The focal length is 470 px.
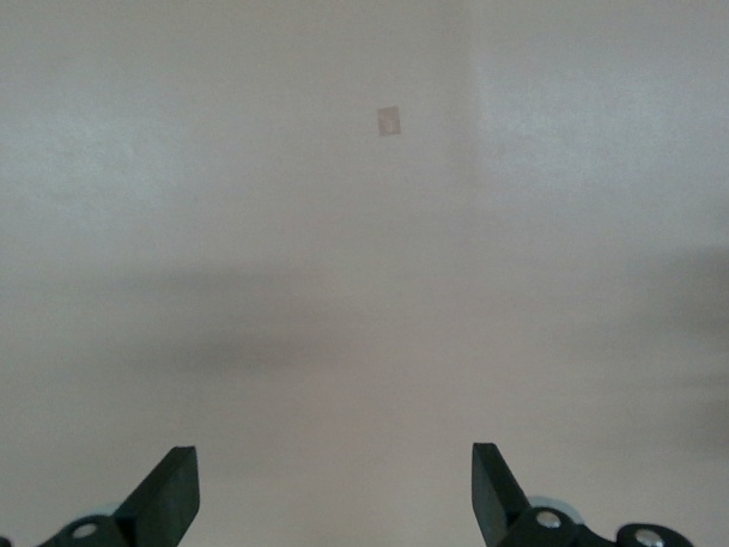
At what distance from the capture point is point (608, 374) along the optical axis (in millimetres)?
549

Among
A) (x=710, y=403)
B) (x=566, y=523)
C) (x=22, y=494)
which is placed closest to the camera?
(x=566, y=523)

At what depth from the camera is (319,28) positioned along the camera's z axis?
49.9 centimetres

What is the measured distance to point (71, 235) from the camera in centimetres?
54.7

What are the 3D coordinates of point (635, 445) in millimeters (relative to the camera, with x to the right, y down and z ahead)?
(333, 212, 563)

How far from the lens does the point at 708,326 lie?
53.5 cm

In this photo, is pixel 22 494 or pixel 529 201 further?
pixel 22 494

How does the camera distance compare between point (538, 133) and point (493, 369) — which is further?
point (493, 369)

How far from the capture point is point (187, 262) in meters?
0.547

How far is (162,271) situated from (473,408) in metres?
0.410

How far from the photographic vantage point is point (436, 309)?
545 millimetres

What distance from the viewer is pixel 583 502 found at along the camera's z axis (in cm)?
57.8

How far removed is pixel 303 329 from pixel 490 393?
238mm

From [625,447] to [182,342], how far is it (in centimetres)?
55.9

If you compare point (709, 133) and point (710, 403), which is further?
point (710, 403)

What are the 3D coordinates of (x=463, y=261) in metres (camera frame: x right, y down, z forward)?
(0.114, -0.014, 0.534)

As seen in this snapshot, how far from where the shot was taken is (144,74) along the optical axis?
514mm

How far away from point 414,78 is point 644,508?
594 mm

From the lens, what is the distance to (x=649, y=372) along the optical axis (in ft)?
1.795

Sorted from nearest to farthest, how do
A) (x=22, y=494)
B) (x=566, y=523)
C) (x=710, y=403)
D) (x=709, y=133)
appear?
(x=566, y=523) < (x=709, y=133) < (x=710, y=403) < (x=22, y=494)

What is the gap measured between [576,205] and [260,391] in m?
0.432

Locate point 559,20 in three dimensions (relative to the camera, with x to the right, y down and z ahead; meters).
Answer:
(0.206, -0.267, 0.487)

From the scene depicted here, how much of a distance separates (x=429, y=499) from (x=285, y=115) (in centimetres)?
49.9
